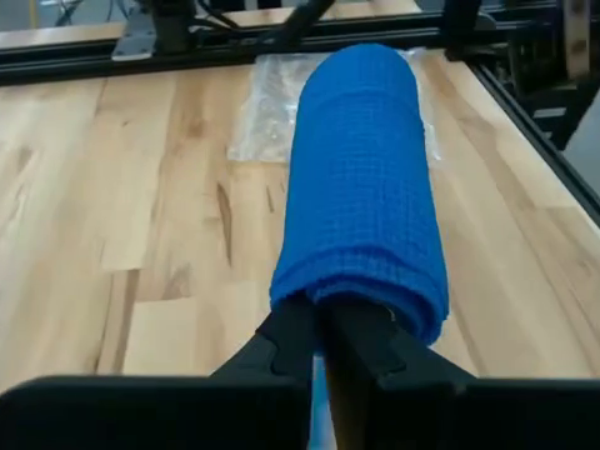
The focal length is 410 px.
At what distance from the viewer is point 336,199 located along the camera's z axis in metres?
0.099

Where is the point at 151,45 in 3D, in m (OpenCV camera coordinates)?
(-0.197, -0.238, 0.527)

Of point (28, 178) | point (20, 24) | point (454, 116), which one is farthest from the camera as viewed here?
point (20, 24)

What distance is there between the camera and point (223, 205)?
358 mm

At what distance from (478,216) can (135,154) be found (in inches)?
13.07

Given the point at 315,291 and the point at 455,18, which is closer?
the point at 315,291

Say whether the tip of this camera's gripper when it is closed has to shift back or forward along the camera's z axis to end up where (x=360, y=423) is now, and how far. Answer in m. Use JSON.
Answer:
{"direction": "back", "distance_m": 0.043}

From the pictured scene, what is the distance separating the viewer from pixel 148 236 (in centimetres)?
33.5

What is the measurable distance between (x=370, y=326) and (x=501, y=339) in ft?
0.776

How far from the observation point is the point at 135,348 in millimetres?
268

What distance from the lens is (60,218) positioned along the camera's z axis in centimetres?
35.1

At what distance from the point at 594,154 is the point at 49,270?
1.971 meters

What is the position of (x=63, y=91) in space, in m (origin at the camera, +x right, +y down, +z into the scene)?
(-0.304, -0.171, 0.501)

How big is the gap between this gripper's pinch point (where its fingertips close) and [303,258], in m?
0.022

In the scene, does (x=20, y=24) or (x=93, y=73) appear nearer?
(x=93, y=73)

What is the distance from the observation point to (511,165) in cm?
38.8

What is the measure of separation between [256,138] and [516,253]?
0.860 ft

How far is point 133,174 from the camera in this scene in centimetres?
38.9

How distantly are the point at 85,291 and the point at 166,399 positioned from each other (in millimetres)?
308

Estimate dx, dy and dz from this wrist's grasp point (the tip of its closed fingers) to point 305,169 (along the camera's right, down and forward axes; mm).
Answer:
(-3, -36, 5)

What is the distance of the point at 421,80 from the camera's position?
49.8 cm

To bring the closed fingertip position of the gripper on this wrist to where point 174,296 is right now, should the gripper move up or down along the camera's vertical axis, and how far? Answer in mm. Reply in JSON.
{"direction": "down", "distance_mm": 33}

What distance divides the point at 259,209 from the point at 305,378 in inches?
11.87

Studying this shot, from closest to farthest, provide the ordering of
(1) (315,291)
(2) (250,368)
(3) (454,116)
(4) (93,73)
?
(2) (250,368) → (1) (315,291) → (3) (454,116) → (4) (93,73)

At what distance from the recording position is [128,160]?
40.4cm

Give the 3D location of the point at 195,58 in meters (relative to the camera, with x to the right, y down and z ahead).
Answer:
(-0.137, -0.218, 0.522)

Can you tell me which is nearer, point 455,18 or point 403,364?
point 403,364
